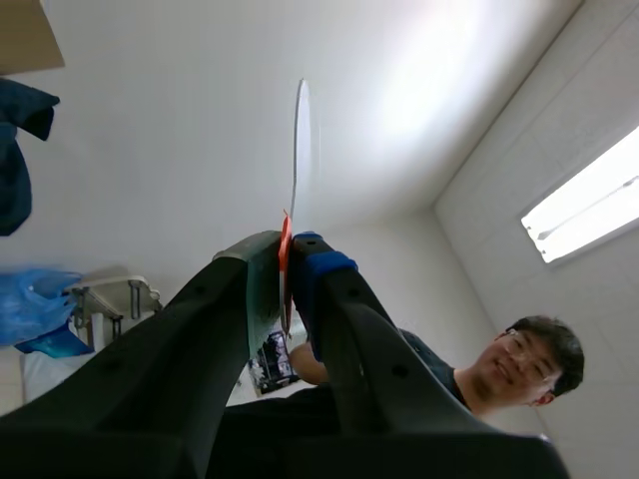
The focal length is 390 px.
**Can you tell how far the surface at (x=490, y=276) is from the camera, in metres? Use a full sentence.**
From the lens, the surface at (x=490, y=276) is about 2.33 meters away.

**is the surface at (x=476, y=304) closer than 1.2 meters to the camera
Return a boolean.**
False

**depth check: the surface at (x=252, y=98) vs the surface at (x=532, y=289), which is farther
Use a full sentence.**
Between the surface at (x=252, y=98) and the surface at (x=532, y=289), the object deeper in the scene is the surface at (x=532, y=289).

**Any idea how far the surface at (x=170, y=280) is from the surface at (x=36, y=256), in metres? Use a full sentence.**
The surface at (x=170, y=280) and the surface at (x=36, y=256) sit about 0.73 meters from each other.

**Which is the closer of the two, the surface at (x=170, y=280) or the surface at (x=36, y=256)? Use a full sentence.**
In this photo, of the surface at (x=170, y=280) and the surface at (x=36, y=256), the one closer to the camera is the surface at (x=36, y=256).

**What's the depth to the surface at (x=483, y=182), in metres? Use a full sentence.**
The picture puts the surface at (x=483, y=182) at a depth of 2.14 meters.

**What distance is there between the surface at (x=483, y=182) and the surface at (x=476, y=304), in metres? Use a full sentence.**
The straight-line distance between the surface at (x=483, y=182) and the surface at (x=476, y=304) is 0.83 meters.

